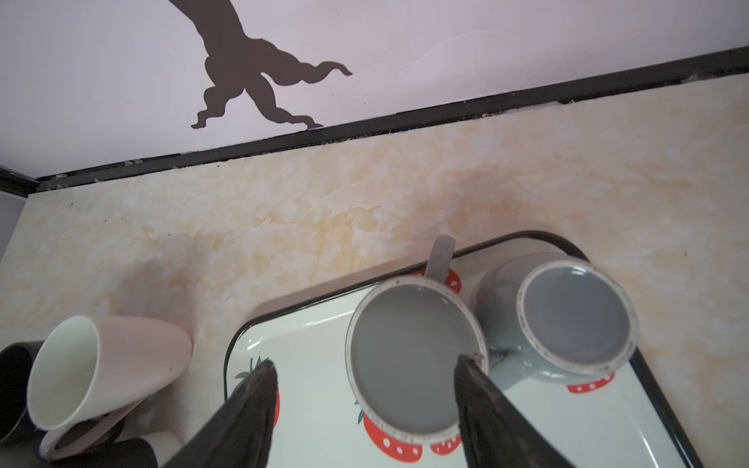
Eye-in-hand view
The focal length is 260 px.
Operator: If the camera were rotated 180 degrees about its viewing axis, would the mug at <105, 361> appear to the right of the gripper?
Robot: yes
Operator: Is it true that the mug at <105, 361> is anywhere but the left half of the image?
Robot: no
